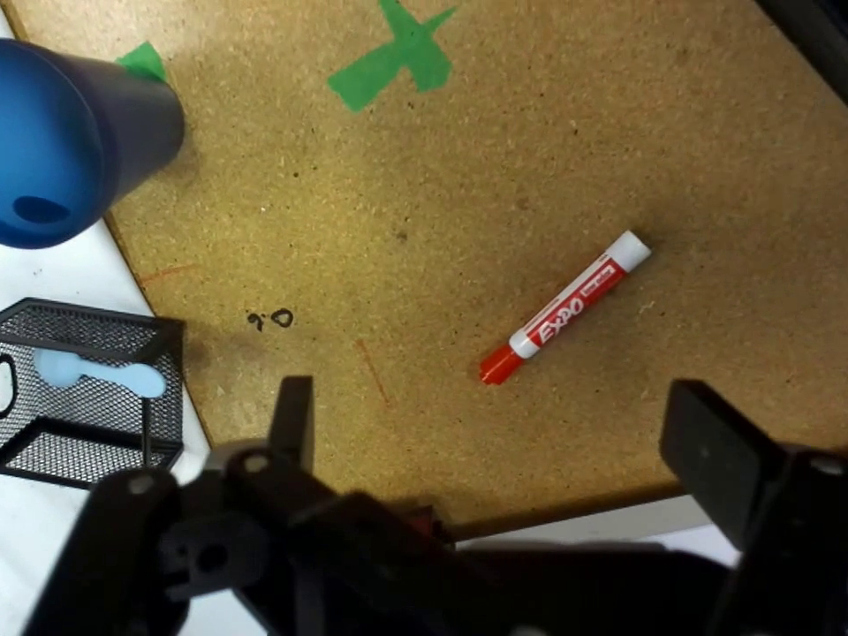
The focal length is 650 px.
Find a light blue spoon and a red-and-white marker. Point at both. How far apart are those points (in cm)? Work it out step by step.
Light blue spoon: pixel (60, 365), depth ~ 41.9 cm
Red-and-white marker: pixel (625, 254), depth ~ 35.4 cm
Offset across the image ~ 34.6 cm
Depth offset = 41.9 - 35.4 = 6.5 cm
Total distance = sqrt(offset across the image**2 + depth offset**2) = sqrt(34.6**2 + 6.5**2) = 35.2 cm
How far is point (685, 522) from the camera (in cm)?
41.0
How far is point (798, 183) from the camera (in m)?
0.348
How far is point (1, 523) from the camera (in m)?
0.507
